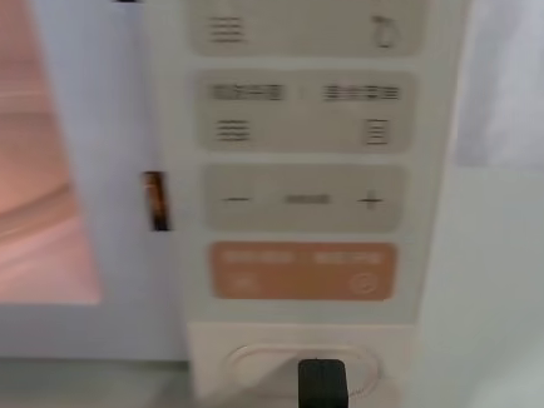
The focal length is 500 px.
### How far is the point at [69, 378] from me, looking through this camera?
0.229 m

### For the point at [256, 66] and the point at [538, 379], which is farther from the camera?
The point at [538, 379]

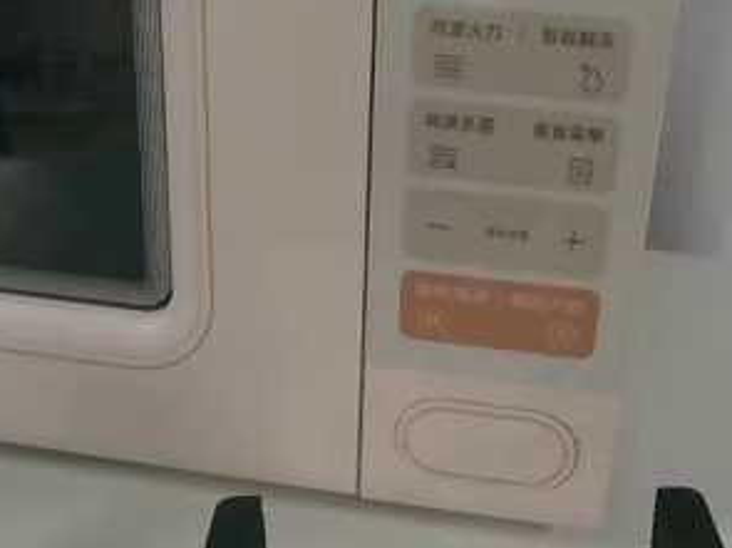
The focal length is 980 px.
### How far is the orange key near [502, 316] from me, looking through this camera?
0.286 m

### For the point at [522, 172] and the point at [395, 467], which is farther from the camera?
The point at [395, 467]

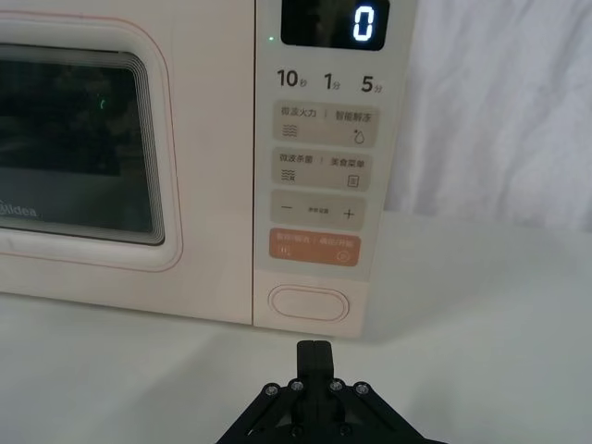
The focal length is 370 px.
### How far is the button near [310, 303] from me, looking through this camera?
0.254 m

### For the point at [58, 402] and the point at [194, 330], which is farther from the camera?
The point at [194, 330]

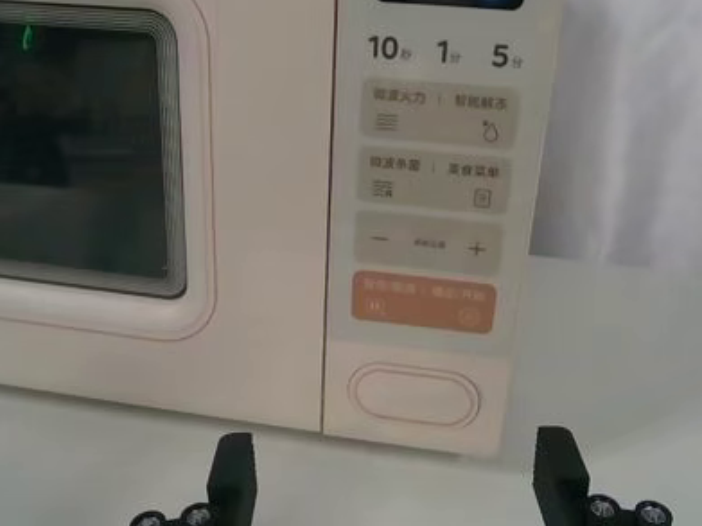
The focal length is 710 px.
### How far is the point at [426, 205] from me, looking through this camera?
0.271 m

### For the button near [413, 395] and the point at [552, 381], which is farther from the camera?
The point at [552, 381]

